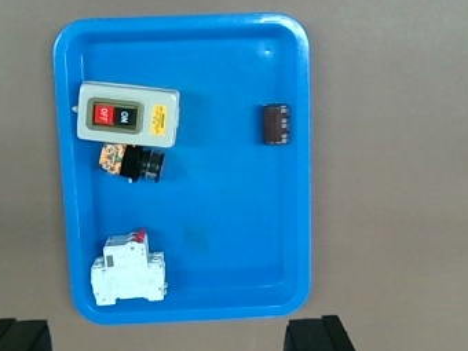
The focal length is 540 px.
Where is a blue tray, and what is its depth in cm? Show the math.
Location: (227, 211)
Opposite edges: (179, 17), (190, 320)
Size in the image = sqrt((190 - 179)^2 + (320 - 17)^2) = 303 px
Actual size: about 32.9 cm
Depth = focal length * actual size / size in the image = 540 * 32.9 / 303 = 58.6 cm
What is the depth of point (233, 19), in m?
0.549
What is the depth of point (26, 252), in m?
0.606
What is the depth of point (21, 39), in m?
0.567
